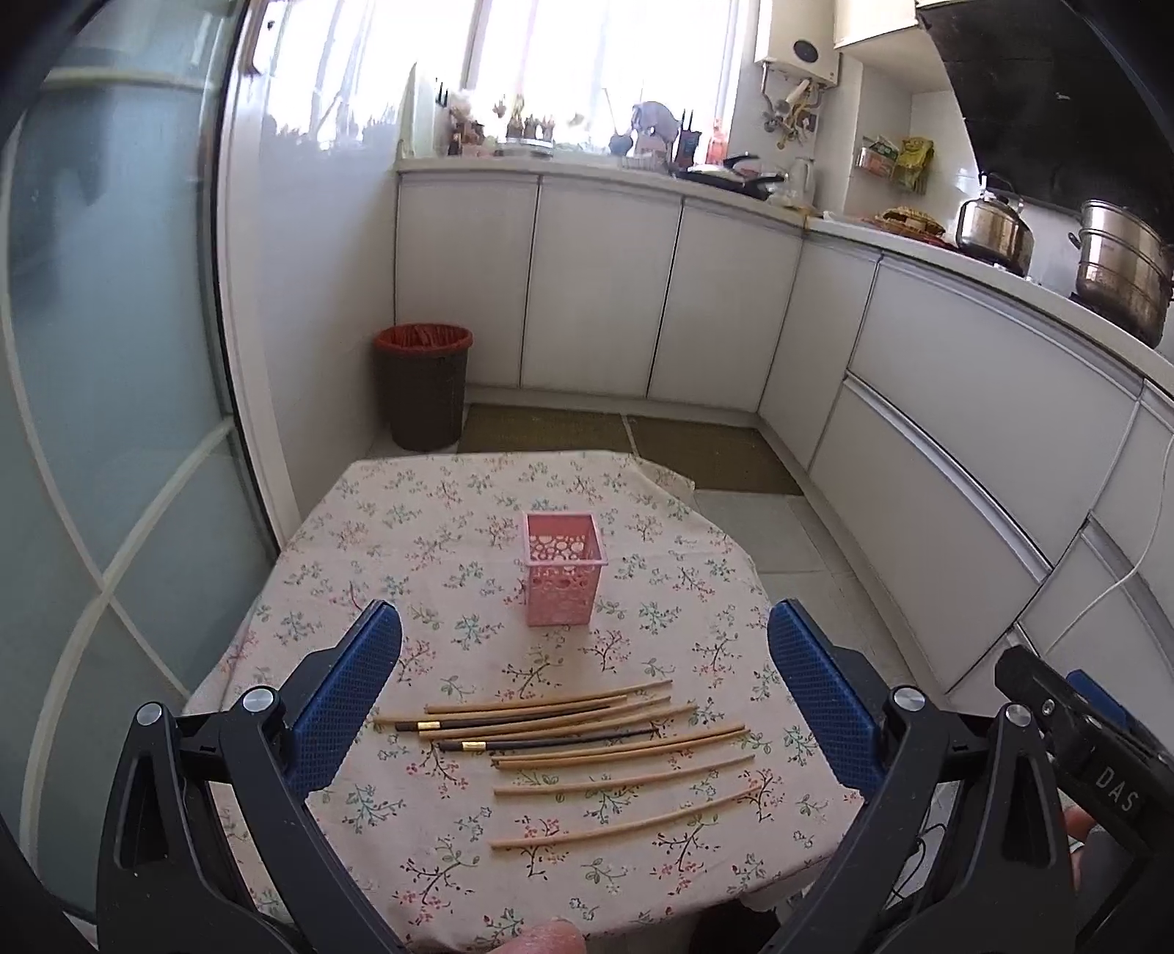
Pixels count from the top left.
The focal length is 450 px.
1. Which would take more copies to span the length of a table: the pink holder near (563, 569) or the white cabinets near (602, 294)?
The pink holder.
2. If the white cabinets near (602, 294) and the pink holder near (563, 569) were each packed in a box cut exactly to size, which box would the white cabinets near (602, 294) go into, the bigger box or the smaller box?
The bigger box.
